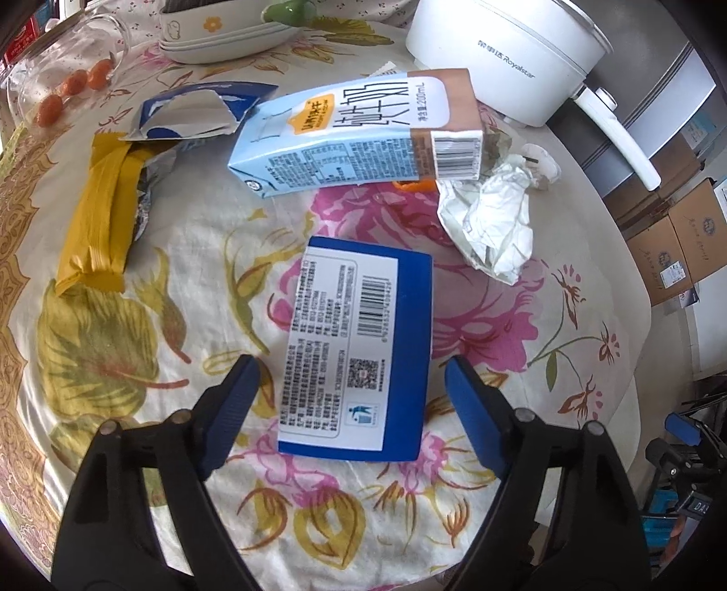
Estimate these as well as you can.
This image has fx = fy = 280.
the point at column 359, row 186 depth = 161 mm
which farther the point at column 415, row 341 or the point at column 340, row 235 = the point at column 340, row 235
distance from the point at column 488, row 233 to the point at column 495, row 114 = 255 mm
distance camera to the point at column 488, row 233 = 104 mm
